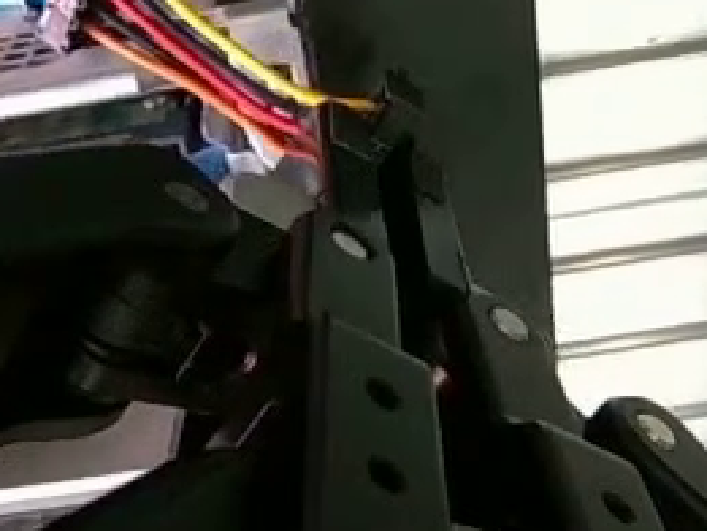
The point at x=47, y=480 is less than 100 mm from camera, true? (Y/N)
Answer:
N
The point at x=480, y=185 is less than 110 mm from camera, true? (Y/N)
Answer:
N
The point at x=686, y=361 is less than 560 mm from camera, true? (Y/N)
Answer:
Y
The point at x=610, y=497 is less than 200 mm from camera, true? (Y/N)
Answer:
Y
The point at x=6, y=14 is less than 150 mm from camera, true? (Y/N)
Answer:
N
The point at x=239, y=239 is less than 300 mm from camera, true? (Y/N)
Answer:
Y
